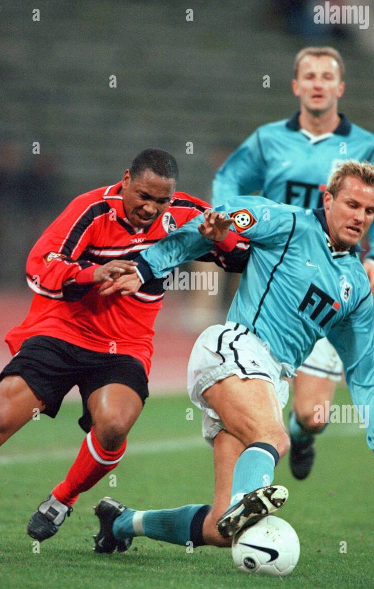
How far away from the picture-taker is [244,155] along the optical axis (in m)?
6.92

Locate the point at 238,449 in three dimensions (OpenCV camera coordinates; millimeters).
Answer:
(235, 703, 4664)

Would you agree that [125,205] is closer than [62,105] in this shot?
Yes

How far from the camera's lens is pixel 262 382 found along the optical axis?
454 centimetres

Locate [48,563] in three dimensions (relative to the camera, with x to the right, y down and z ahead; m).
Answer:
(-0.62, 1.20, 4.56)

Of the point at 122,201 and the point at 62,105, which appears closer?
the point at 122,201

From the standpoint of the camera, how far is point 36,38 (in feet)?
70.4

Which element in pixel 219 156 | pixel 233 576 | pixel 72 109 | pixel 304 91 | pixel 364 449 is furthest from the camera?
pixel 72 109

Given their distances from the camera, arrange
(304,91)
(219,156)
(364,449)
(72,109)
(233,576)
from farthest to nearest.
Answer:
1. (72,109)
2. (219,156)
3. (364,449)
4. (304,91)
5. (233,576)

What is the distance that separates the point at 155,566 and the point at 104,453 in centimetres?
60

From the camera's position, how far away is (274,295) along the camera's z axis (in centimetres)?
481

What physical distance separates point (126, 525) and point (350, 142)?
10.3 feet

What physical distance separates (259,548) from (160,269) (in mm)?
1413

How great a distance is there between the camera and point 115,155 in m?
20.2

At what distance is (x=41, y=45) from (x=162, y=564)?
1804 cm

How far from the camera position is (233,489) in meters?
4.24

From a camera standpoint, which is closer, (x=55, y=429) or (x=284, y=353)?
(x=284, y=353)

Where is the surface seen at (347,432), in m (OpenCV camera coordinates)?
(1.59, 1.37, 10.16)

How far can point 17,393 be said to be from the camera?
474cm

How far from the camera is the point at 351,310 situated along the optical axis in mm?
4860

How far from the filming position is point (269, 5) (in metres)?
22.4

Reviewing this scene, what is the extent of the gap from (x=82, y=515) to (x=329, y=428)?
475cm

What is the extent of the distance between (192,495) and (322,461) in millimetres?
2158
